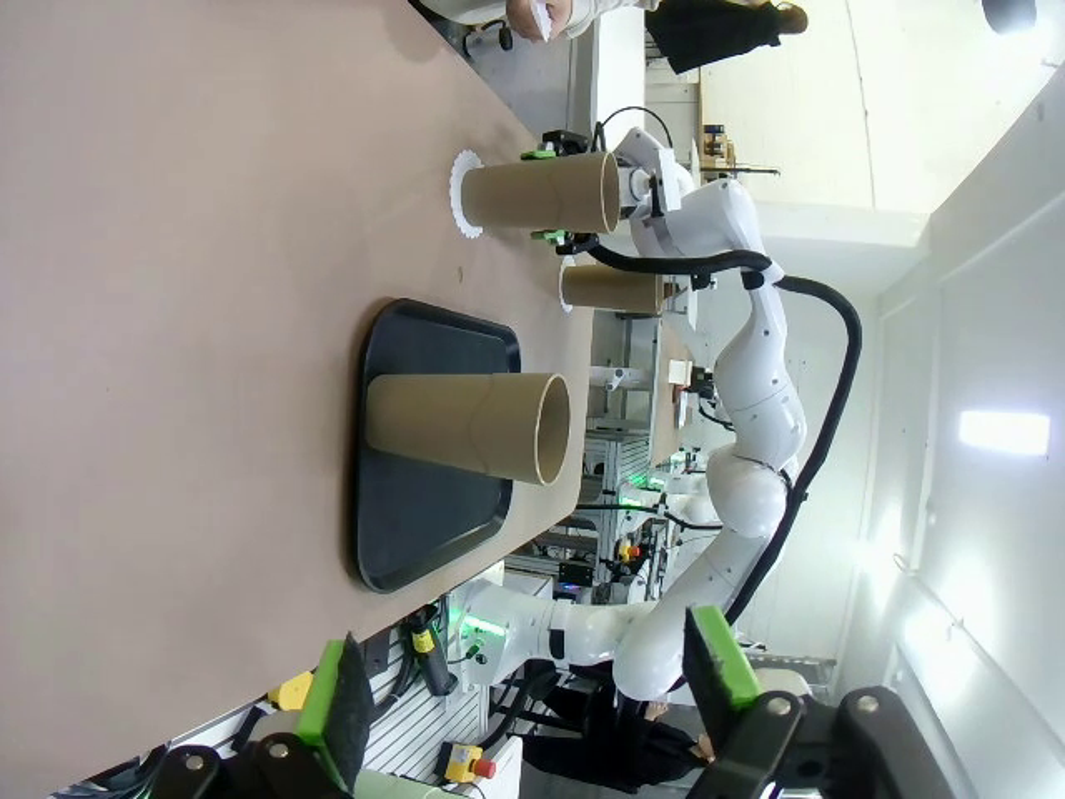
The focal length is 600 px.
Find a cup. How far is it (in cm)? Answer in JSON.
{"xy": [501, 425], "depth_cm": 42.7}
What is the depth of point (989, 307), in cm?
270.3
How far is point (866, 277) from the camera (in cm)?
387.1
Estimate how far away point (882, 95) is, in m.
3.30
